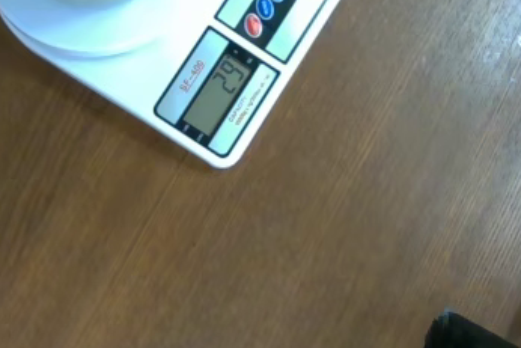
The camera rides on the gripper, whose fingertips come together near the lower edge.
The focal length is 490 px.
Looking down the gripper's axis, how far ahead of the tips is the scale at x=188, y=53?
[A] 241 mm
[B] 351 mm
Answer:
A
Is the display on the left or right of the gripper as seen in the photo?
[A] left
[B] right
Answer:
B
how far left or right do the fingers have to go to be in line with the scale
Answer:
Left by 10 mm.
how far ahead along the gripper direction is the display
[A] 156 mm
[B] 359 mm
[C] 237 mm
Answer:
C
